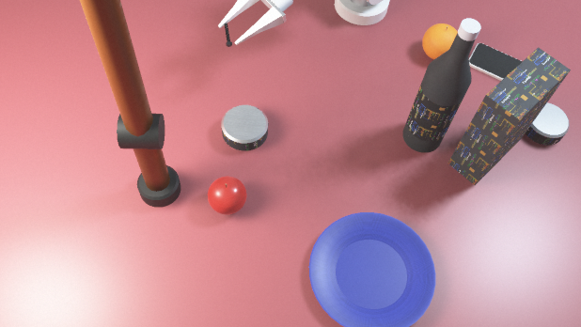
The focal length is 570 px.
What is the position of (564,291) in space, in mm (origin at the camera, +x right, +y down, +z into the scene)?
(463, 217, 934)

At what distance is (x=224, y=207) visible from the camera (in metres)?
0.939

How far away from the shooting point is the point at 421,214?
99.6 cm

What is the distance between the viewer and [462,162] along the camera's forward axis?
1.016 m

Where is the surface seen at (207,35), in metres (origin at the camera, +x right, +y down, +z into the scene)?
(-0.172, -0.267, 1.184)

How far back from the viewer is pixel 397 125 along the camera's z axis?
1.091m

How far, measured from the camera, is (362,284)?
36.35 inches

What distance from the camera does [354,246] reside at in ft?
3.136

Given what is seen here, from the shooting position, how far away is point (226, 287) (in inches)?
36.10

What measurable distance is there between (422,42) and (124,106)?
0.663 m

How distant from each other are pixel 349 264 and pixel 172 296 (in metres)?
0.287

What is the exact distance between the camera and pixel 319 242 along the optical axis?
94.3cm

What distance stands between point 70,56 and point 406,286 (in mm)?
775

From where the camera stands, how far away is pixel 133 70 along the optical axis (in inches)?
27.77

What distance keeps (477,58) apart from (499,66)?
50 mm

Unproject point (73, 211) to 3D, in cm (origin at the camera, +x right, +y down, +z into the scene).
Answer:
(-36.1, 8.1, 97.2)

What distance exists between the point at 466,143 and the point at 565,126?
0.245m
